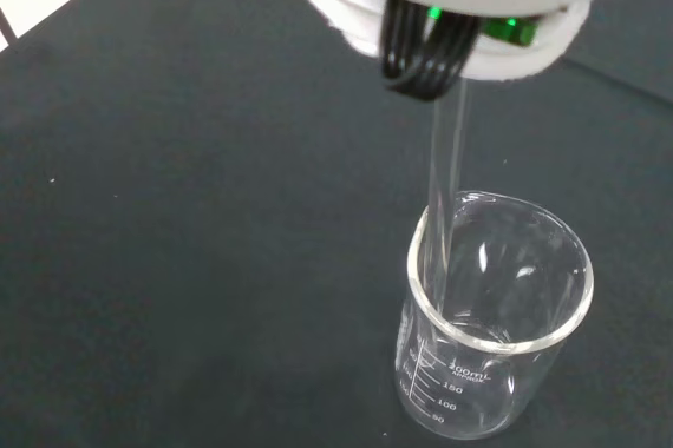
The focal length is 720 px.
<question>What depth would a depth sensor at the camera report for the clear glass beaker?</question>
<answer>30.4 cm</answer>
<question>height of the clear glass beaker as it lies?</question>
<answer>9.8 cm</answer>
